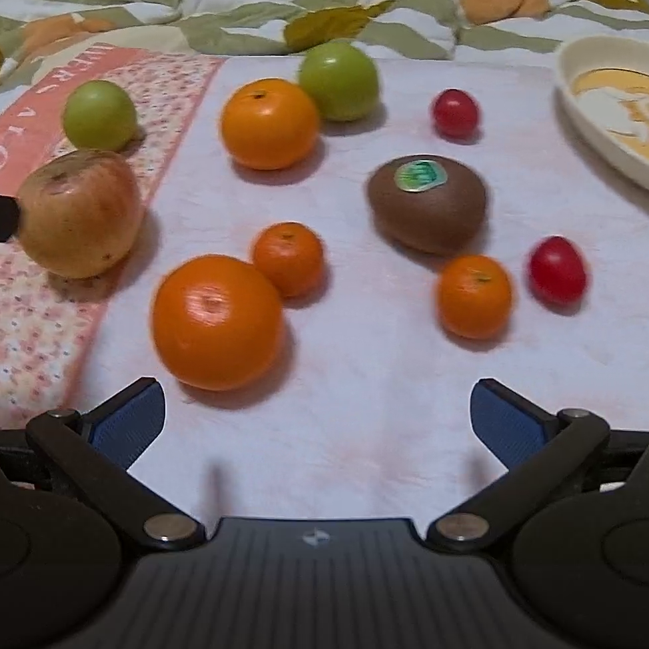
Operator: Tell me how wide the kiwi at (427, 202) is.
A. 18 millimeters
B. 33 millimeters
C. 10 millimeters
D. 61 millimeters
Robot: D. 61 millimeters
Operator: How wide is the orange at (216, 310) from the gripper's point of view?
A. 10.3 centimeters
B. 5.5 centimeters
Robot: B. 5.5 centimeters
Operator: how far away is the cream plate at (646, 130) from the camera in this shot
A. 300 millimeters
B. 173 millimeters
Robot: A. 300 millimeters
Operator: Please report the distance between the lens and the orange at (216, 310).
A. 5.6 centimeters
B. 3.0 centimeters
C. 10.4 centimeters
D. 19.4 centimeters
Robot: D. 19.4 centimeters
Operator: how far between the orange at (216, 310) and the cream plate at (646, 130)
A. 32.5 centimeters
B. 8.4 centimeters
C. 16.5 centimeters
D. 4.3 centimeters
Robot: A. 32.5 centimeters
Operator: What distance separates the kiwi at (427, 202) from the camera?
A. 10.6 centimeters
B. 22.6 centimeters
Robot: B. 22.6 centimeters
